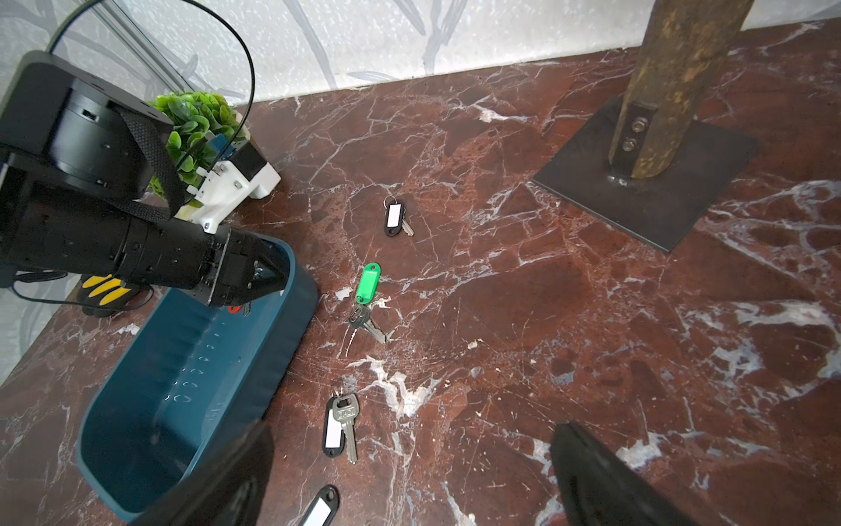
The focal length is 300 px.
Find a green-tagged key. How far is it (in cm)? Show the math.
Location: (366, 289)
Endpoints: (362, 304), (374, 262)
Size in pixels = √((374 − 362)² + (304 − 262)²) = 44 px
True size ≈ 4.8 cm
Depth = focal length × true size / size in pixels = 300 × 4.8 / 44 = 32.7 cm
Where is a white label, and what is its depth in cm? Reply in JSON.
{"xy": [392, 222], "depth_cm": 36.4}
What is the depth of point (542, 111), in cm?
37.8
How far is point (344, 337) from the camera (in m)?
0.32
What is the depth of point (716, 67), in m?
0.21
